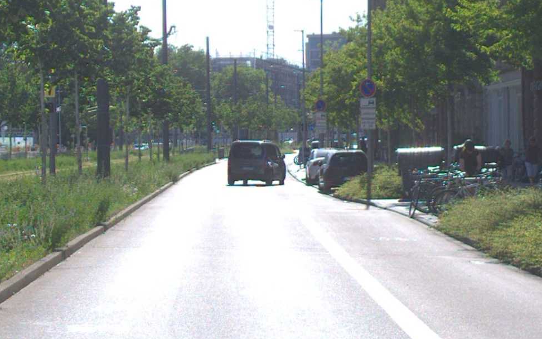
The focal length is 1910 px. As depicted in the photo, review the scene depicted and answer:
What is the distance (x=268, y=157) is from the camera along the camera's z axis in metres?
76.9

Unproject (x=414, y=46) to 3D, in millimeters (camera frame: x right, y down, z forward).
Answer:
(4296, -3657, 57471)

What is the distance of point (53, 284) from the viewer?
2103 cm

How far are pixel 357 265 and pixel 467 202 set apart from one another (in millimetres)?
13739

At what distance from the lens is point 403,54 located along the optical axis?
6616 centimetres

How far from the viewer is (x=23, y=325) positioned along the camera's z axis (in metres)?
16.3

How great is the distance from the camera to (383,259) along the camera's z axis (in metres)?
27.4

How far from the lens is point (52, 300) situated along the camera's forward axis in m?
18.7

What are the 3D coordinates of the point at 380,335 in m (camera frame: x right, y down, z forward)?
(0.91, 1.38, 16.00)

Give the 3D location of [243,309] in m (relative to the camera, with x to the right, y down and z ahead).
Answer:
(-0.26, 1.35, 18.54)

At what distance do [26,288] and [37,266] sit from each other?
2.68 m

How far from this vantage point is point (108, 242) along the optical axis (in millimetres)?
29344

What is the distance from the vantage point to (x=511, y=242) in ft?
93.1

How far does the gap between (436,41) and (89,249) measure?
3064 cm

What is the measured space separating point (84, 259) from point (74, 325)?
8.84 m

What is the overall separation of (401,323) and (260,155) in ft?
197

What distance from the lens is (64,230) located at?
85.3 ft
